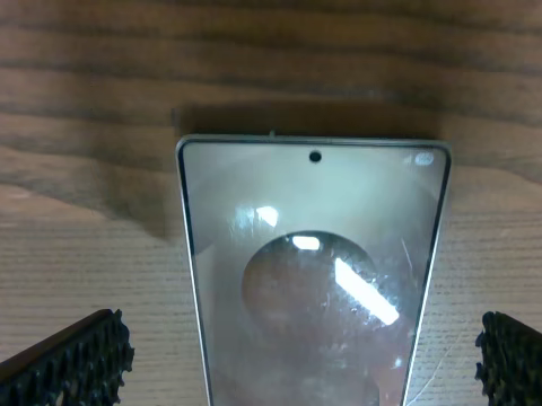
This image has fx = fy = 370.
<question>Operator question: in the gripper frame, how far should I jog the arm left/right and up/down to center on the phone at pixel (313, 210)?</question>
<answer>right: 0.2 centimetres and up: 2.3 centimetres</answer>
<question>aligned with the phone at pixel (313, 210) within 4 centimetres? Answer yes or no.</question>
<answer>yes</answer>
